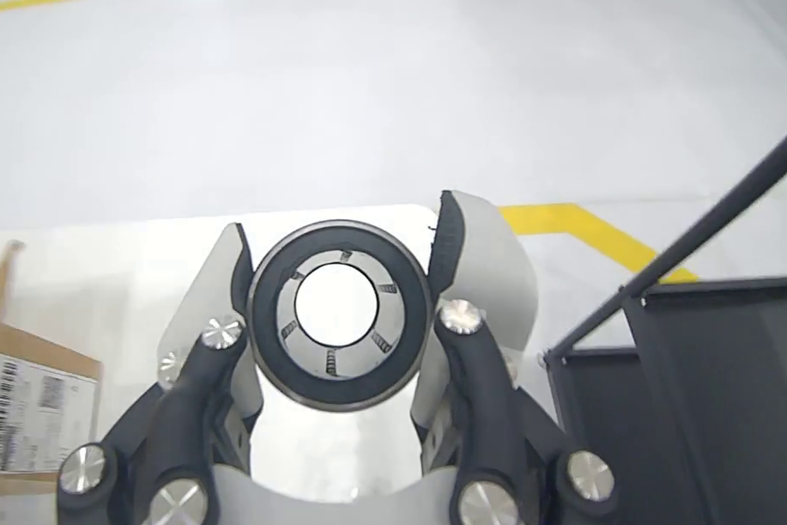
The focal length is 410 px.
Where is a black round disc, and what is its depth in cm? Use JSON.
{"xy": [322, 392], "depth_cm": 10.4}
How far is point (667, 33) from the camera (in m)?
1.608
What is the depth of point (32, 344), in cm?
29.4
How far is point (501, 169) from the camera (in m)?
1.271
